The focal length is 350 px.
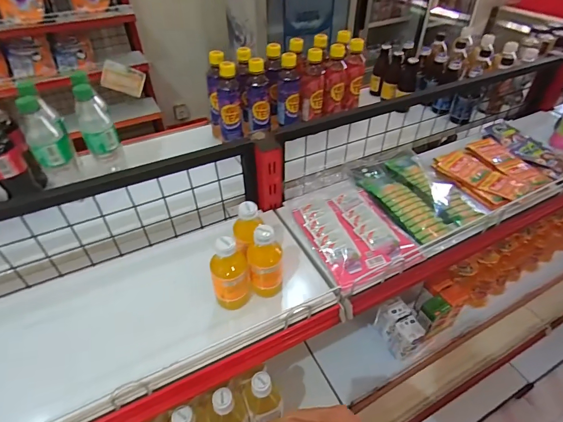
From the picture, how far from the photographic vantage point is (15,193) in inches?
25.41

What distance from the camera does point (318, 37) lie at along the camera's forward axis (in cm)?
86.4

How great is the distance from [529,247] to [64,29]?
7.379ft

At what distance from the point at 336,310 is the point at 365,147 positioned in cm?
37.4

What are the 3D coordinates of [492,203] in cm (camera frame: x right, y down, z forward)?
(40.8, -1.5, 67.5)

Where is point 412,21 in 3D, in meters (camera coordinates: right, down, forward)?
(0.789, -1.140, 2.102)

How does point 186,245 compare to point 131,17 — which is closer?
point 186,245

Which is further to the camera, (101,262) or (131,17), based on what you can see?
(131,17)

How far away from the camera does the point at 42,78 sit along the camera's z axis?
173.7 cm

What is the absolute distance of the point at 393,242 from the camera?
2.002ft

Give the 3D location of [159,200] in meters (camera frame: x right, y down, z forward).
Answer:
(-0.211, -0.019, 0.603)

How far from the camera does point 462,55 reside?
993 millimetres

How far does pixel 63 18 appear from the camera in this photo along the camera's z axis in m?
1.677

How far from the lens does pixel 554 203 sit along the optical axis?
2.366ft

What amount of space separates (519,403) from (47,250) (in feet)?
5.484

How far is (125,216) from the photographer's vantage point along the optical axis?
1.945 feet

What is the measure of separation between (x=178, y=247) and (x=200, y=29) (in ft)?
6.816

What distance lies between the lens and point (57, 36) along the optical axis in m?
1.832

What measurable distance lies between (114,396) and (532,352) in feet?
5.309

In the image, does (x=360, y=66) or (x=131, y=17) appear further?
(x=131, y=17)

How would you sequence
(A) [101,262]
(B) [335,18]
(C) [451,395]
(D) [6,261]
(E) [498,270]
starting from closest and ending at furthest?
(D) [6,261] → (A) [101,262] → (E) [498,270] → (C) [451,395] → (B) [335,18]

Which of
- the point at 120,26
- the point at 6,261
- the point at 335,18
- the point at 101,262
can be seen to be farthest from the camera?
the point at 120,26

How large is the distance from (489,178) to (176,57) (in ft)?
7.447
